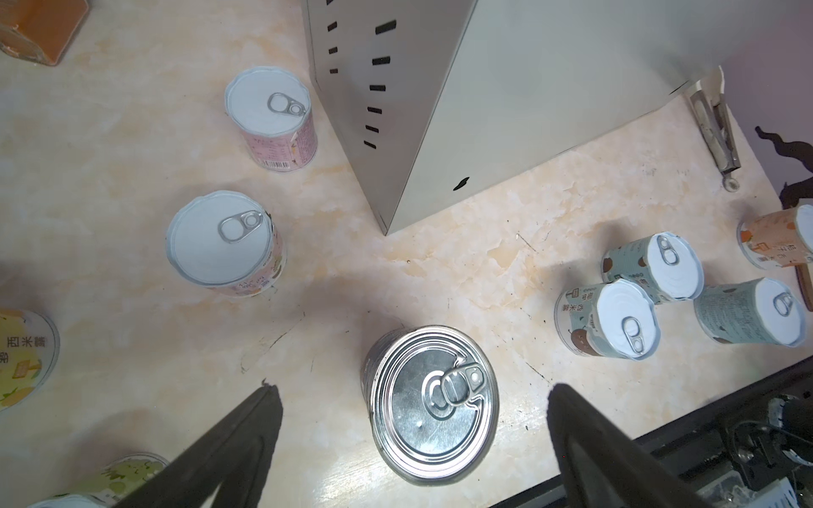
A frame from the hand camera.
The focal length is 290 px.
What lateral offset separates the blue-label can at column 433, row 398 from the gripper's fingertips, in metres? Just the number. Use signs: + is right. +0.016
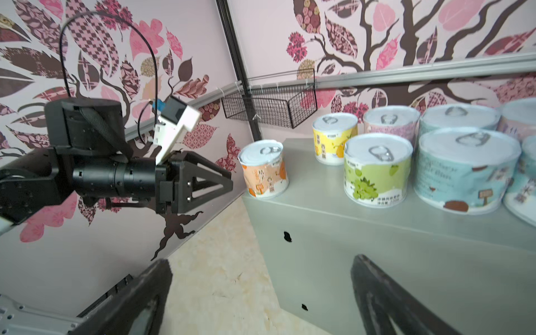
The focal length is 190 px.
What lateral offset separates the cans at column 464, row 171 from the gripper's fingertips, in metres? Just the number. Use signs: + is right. +0.201
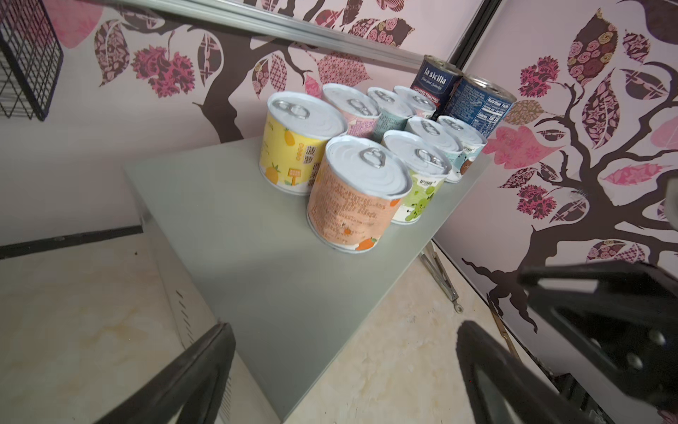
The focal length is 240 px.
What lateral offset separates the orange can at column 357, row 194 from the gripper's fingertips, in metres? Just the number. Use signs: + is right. +0.012
